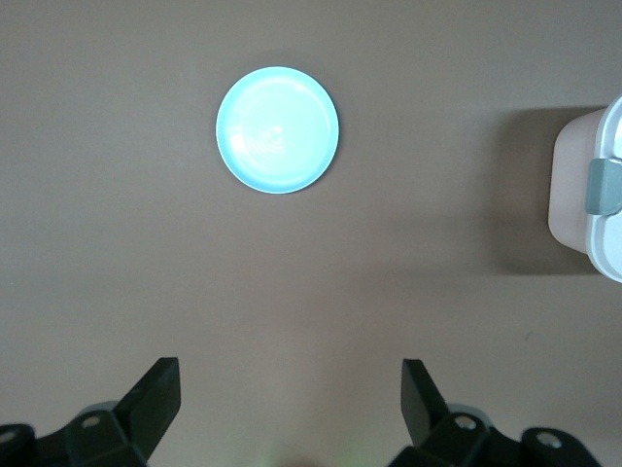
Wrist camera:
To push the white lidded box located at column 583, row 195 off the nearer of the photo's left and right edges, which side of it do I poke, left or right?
Left.
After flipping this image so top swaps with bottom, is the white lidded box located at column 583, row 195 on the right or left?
Right.
